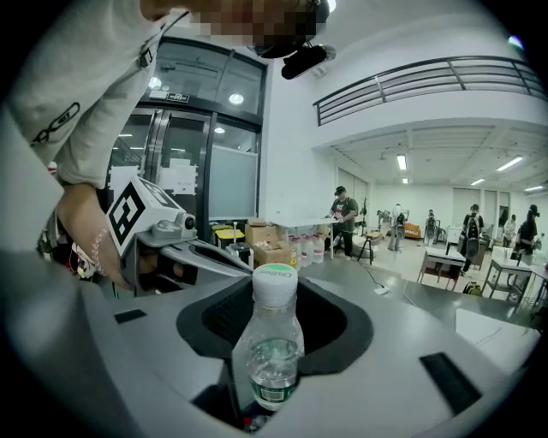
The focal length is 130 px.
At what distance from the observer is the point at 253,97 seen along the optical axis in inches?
84.70

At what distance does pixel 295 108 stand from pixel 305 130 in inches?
21.63

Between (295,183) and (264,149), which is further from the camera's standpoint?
(295,183)

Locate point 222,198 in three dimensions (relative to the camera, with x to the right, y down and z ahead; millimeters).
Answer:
(-920, -313, 2148)

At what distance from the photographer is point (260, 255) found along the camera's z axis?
5.222 feet

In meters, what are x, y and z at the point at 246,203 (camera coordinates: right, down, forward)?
(-0.548, -0.243, 2.403)

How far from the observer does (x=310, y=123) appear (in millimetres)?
2687

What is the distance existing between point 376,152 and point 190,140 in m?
4.371

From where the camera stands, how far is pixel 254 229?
1827 mm

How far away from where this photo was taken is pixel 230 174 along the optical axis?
2177 millimetres

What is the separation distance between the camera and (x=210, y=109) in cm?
168.4

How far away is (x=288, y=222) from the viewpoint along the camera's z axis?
6.526 ft

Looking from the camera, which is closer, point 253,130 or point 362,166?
point 253,130

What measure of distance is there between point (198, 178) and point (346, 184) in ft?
14.617

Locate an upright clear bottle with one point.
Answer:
[272, 343]

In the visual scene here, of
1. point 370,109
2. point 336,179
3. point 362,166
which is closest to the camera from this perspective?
point 370,109

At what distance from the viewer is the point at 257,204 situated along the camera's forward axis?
8.188 ft

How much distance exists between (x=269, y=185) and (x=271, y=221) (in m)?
0.654
